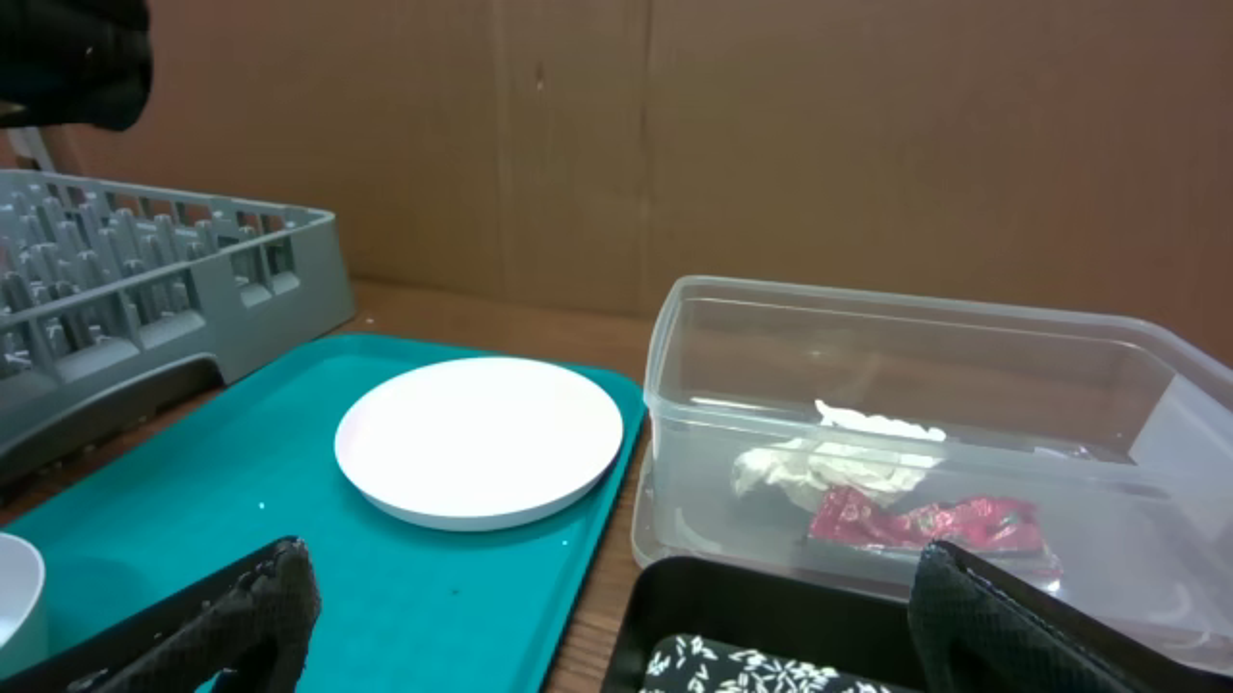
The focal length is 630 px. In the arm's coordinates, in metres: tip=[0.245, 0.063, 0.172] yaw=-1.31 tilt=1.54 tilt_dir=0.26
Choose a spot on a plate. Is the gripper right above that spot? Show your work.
Plate: pixel (482, 441)
Going straight down, the gripper lands: below the picture
Error right in the picture ≈ -0.084 m
Error up in the picture ≈ 0.284 m
Picture right, in the arm's axes = (cos(yaw), sin(yaw)) = (cos(-1.31), sin(-1.31)) = (0.258, -0.966)
Picture up, in the arm's axes = (-sin(yaw), cos(yaw)) = (0.966, 0.258)
Move = error right × picture right + error up × picture up = -0.084 × (0.258, -0.966) + 0.284 × (0.966, 0.258) = (0.253, 0.154) m
Target = tip + move = (0.245, 0.063) + (0.253, 0.154) = (0.498, 0.217) m
Distance to move = √(0.253² + 0.154²) = 0.296 m
Lined up (within 0.02 m)? 0.296 ≥ 0.02, so no
